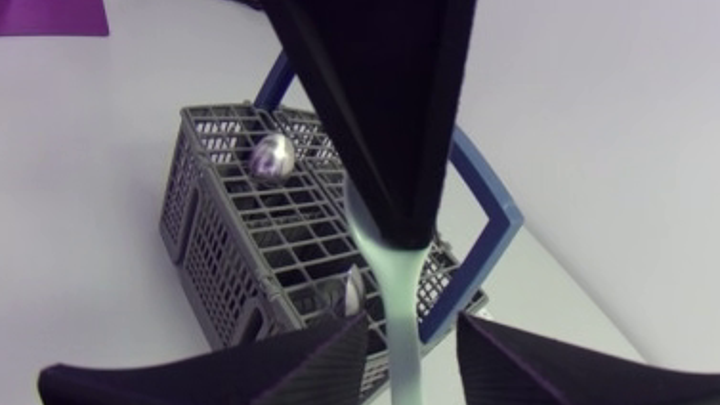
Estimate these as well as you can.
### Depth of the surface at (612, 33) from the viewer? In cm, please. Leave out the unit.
56.5

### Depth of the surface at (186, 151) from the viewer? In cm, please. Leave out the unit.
29.7

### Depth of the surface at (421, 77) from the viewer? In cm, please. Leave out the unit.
9.6

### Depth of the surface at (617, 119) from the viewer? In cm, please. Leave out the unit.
58.0

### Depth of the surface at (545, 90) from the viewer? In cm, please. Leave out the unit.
66.2

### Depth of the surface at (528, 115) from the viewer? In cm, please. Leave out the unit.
69.0

